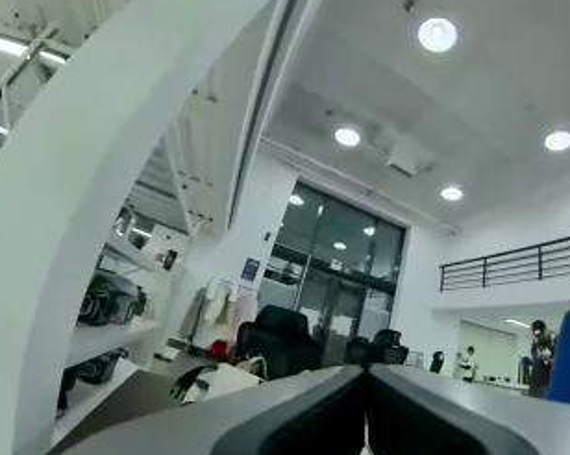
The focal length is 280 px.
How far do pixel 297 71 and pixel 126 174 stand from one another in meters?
5.884

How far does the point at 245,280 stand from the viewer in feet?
19.095

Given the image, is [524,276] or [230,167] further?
[524,276]

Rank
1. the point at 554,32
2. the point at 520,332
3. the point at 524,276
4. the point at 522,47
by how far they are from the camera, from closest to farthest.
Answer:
the point at 554,32, the point at 522,47, the point at 524,276, the point at 520,332

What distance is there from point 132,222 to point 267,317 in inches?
64.12

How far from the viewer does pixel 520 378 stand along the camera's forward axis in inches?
212.58

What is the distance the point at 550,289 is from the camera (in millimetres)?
3608

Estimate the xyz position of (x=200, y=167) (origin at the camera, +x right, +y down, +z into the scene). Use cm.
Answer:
(-111.6, -77.8, 370.6)

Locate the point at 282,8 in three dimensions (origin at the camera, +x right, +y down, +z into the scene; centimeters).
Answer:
(-7.9, -122.0, 135.6)

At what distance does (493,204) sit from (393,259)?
320.9cm

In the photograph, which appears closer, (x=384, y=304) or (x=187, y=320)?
(x=187, y=320)

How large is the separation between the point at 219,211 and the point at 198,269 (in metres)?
1.751

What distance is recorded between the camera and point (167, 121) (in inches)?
30.31

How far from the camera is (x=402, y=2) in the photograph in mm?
3479

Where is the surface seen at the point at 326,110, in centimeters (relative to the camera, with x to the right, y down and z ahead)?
(88.0, -274.5, 618.2)

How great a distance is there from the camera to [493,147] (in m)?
4.865

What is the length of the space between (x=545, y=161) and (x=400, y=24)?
4.372 m

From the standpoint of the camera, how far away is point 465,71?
154.58 inches

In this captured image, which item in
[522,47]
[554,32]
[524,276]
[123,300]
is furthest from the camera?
[524,276]

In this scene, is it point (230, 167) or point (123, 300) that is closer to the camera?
point (123, 300)

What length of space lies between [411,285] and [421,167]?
308.5 centimetres

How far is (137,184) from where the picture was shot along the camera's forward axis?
1.746m

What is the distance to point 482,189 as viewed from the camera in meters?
5.976
